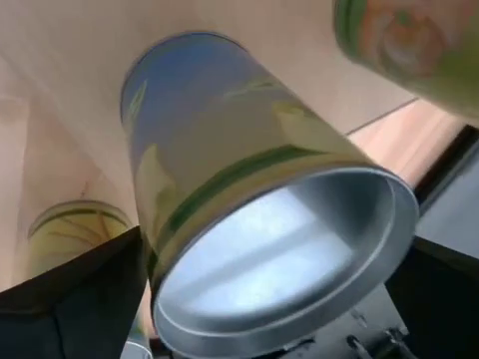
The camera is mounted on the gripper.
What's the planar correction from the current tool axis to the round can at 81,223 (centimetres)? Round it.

10 cm left / 4 cm down

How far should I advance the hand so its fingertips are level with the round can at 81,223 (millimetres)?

approximately 75 mm

